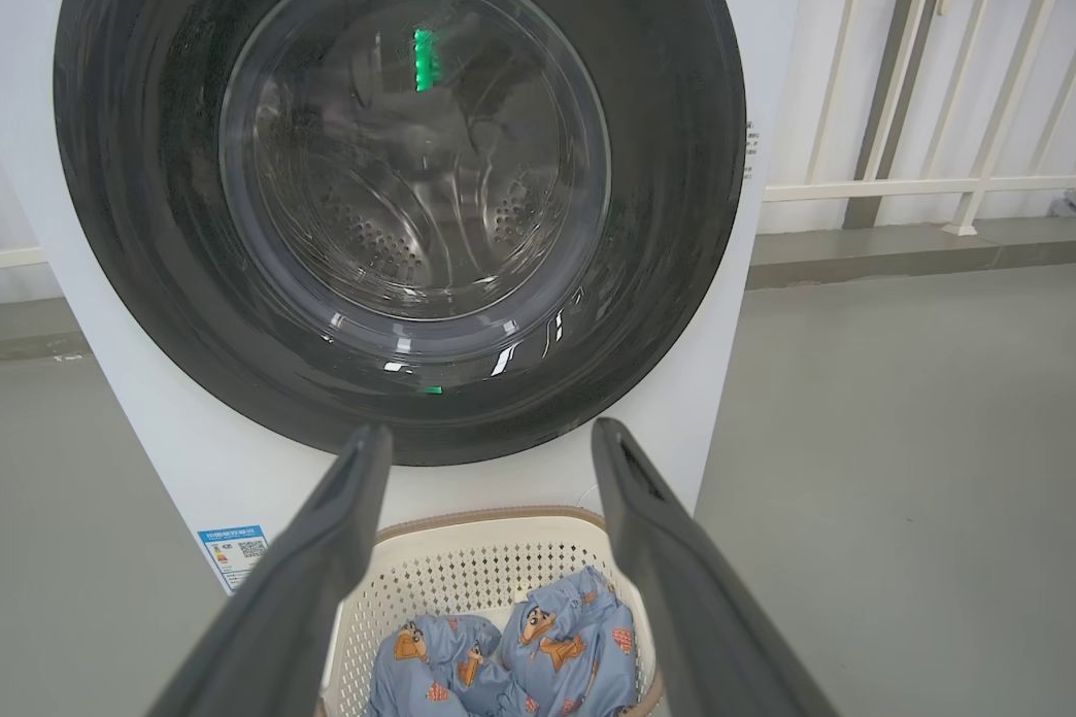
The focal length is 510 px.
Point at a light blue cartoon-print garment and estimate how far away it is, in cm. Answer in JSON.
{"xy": [569, 658], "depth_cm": 45.7}
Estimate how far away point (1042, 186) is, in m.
1.379
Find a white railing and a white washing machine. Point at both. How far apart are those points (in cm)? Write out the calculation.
White railing: pixel (981, 181), depth ≈ 134.6 cm
White washing machine: pixel (390, 197), depth ≈ 43.6 cm
Gap across the image ≈ 145.1 cm
Depth gap = 134.6 - 43.6 = 91.0 cm
Total distance = √(gap across the image² + depth gap²) = √(145.1² + 91.0²) = 171.3 cm
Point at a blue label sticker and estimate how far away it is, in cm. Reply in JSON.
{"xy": [234, 545], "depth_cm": 53.8}
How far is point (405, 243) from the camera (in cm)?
45.7
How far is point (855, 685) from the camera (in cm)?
47.9
